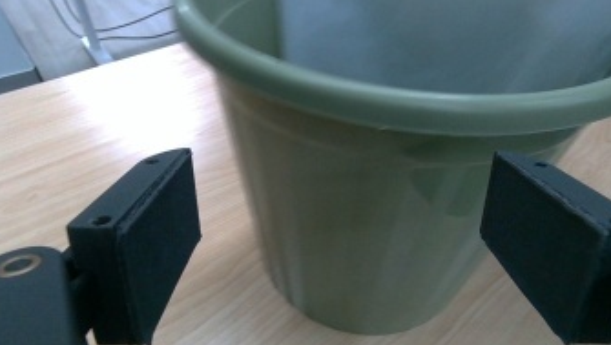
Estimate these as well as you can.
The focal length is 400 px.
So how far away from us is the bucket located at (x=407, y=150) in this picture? The camera is 13.6 centimeters from the bucket located at (x=407, y=150).
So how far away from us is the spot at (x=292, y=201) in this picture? The camera is 18.2 centimeters from the spot at (x=292, y=201).
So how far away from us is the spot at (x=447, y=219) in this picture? The camera is 16.8 centimeters from the spot at (x=447, y=219).
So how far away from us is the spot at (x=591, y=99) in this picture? The camera is 11.8 centimeters from the spot at (x=591, y=99).
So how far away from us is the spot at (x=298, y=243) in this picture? The camera is 20.6 centimeters from the spot at (x=298, y=243).
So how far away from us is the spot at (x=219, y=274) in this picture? The camera is 29.6 centimeters from the spot at (x=219, y=274).
